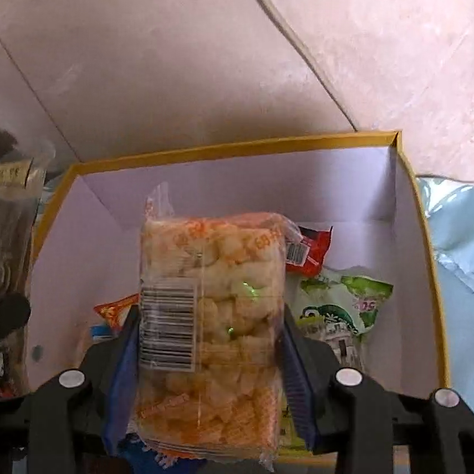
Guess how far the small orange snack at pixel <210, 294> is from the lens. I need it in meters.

0.106 meters

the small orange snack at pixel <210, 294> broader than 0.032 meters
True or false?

true

